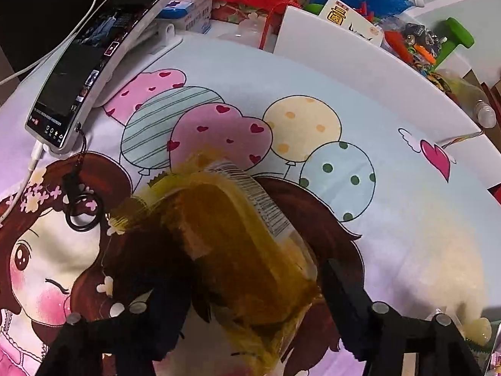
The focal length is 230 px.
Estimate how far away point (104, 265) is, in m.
0.107
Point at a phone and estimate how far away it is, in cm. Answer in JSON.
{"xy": [83, 69], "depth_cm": 11.2}
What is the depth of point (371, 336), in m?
0.064
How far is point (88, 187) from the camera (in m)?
0.120
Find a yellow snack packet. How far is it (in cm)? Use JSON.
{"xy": [256, 269], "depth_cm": 9.6}
